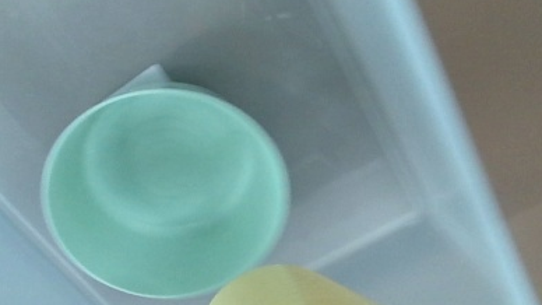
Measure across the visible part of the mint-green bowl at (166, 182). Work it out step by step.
True span ≈ 12.3 cm
Opposite edges: (64, 252), (264, 132)
Apparent span = √((264 − 64)² + (252 − 132)²) = 233 px
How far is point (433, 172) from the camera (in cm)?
30.6
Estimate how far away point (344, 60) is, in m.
0.288
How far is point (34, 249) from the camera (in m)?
0.331
